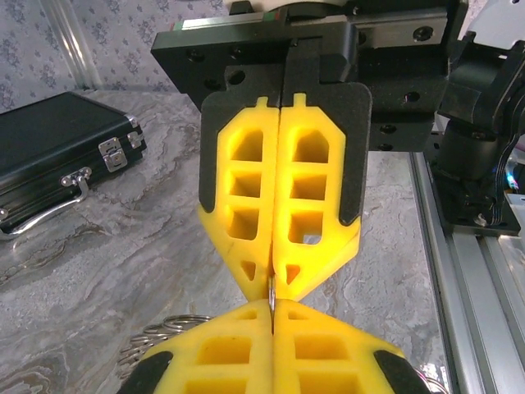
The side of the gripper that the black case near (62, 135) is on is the left.
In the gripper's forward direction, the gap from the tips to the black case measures thirty-two centimetres.
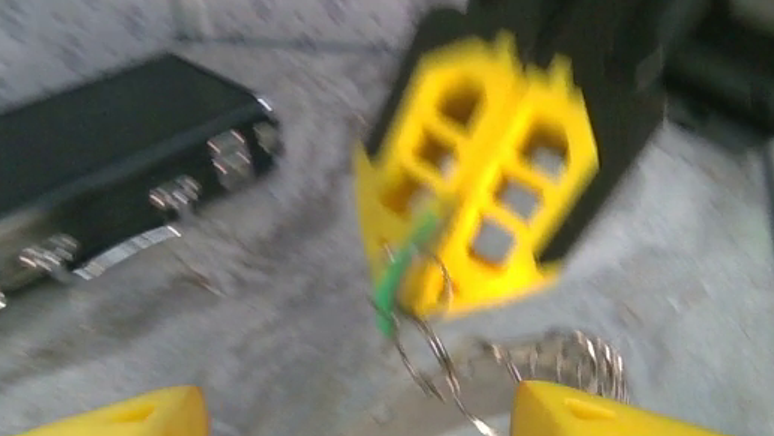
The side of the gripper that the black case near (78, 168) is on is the left.
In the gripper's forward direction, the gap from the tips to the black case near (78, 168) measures thirty-one centimetres.
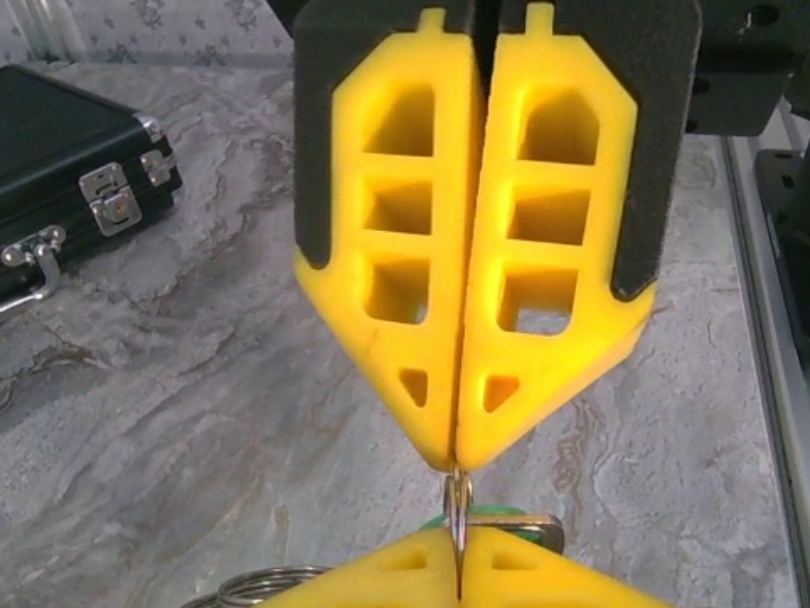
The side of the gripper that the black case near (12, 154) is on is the left.
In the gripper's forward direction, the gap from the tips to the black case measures thirty-two centimetres.
